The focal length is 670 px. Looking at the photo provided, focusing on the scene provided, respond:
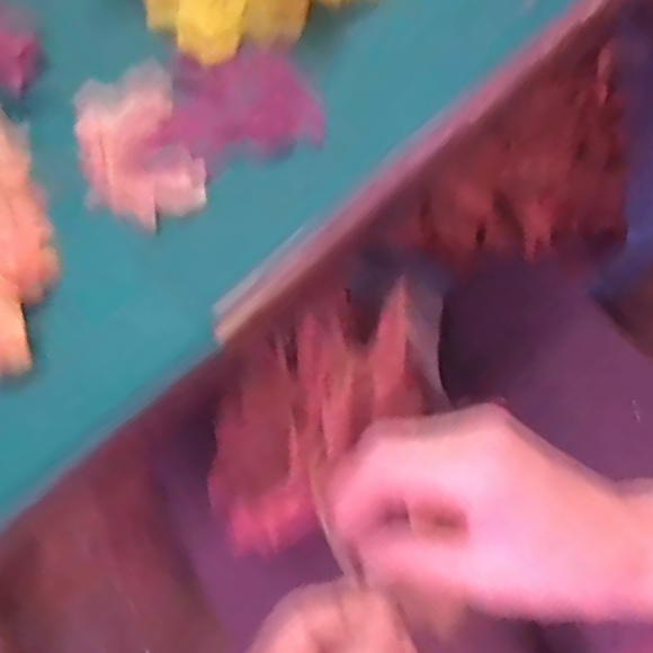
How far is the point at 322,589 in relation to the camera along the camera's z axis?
1.044ft

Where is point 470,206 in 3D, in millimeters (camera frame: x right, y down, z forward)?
(181, -151, 844)

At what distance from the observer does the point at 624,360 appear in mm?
589

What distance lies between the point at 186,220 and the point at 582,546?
8.92 inches

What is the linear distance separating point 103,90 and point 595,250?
65.1 centimetres

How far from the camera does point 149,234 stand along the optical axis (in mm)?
313

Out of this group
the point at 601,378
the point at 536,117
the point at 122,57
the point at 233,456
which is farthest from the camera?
the point at 536,117

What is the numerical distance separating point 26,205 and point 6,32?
0.345 ft

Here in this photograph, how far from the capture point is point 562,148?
0.786 meters

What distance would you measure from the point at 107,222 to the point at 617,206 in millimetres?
662

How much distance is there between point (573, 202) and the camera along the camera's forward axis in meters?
0.807

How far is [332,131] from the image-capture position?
0.335 metres

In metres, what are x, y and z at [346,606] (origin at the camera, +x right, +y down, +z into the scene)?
(0.009, 0.133, 0.317)

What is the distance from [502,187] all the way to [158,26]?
0.566 meters

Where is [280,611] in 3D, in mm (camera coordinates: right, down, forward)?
(-21, 133, 311)

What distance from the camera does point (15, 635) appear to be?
771 millimetres

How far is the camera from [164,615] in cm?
89.3

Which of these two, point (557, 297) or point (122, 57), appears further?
point (557, 297)

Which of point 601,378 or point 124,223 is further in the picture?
point 601,378

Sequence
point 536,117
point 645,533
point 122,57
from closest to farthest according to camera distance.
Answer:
point 645,533
point 122,57
point 536,117

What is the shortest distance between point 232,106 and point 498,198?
1.871ft

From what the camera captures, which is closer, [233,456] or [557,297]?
[233,456]

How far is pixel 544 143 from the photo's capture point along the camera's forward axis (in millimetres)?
791
